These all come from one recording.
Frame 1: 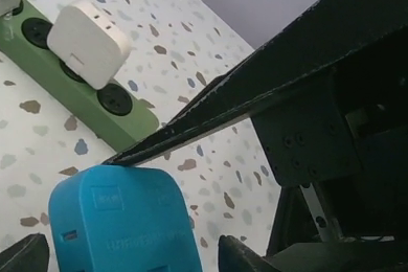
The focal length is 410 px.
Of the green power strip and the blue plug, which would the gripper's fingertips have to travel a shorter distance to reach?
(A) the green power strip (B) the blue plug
B
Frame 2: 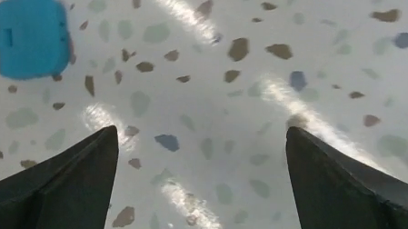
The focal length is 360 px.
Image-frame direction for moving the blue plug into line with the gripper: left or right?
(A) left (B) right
B
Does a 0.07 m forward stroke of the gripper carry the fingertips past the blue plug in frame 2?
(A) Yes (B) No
B
